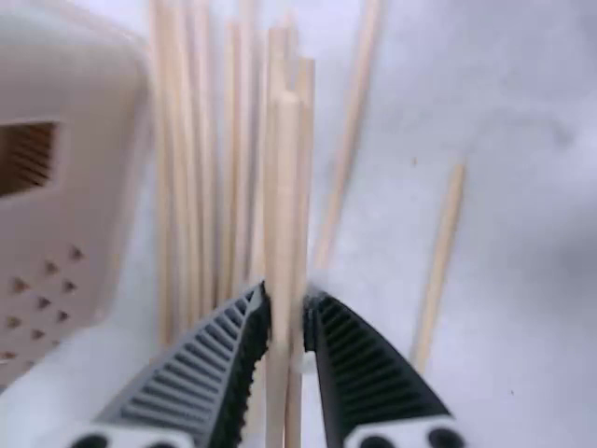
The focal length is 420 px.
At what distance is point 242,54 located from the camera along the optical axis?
15.9 centimetres

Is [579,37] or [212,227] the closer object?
[579,37]

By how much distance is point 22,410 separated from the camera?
0.780 ft

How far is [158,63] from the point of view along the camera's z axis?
16.3 cm

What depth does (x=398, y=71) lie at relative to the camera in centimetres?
15.6

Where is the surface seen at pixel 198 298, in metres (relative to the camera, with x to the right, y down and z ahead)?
(-0.046, 0.034, 0.197)

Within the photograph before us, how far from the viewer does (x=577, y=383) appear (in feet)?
0.62

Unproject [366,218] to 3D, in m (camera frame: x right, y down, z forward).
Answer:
(0.029, -0.003, 0.177)

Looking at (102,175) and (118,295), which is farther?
(118,295)

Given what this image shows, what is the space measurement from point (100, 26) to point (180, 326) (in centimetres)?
13.1

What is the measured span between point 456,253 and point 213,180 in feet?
0.35

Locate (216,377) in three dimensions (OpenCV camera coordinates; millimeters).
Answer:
(-18, 33, 93)

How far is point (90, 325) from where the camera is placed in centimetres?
20.6

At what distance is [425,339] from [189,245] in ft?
0.38

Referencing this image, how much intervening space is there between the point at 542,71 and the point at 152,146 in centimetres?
15.1

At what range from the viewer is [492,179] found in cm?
16.6

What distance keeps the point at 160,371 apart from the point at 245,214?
9.5 cm

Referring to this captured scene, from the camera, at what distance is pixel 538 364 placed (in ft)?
0.62

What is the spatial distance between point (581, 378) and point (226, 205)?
0.18m

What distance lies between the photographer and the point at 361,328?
0.11 m
